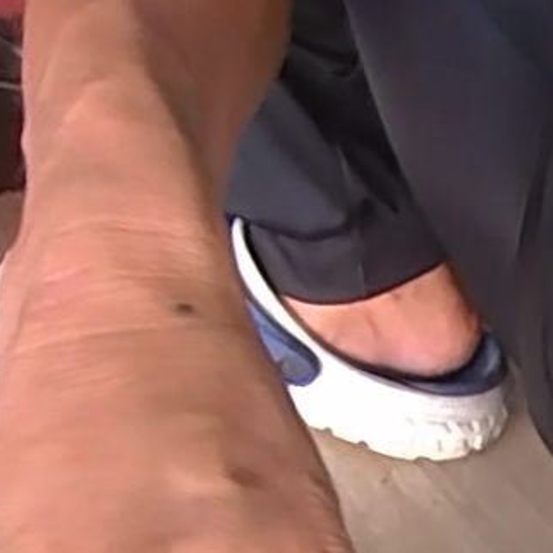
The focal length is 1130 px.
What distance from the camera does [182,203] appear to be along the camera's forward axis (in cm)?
22.5

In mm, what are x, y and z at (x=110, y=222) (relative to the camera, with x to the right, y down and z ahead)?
(-33, -11, 222)

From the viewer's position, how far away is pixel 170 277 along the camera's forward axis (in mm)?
214

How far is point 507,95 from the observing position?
41.1 cm

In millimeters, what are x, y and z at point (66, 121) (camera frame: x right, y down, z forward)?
(-47, -35, 254)

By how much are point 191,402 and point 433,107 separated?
10.71 inches

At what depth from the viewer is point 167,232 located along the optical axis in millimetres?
221

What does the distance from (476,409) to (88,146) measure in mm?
370

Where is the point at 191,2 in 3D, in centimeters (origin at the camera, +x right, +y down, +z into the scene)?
(-2.3, -7.1, 30.0)

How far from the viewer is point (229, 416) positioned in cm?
19.4

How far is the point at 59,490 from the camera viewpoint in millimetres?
182

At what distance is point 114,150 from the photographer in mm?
236

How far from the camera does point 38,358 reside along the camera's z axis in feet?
0.69

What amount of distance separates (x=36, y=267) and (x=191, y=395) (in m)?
0.05

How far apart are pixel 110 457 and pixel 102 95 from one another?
0.318 ft

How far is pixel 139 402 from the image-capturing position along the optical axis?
19.2 cm
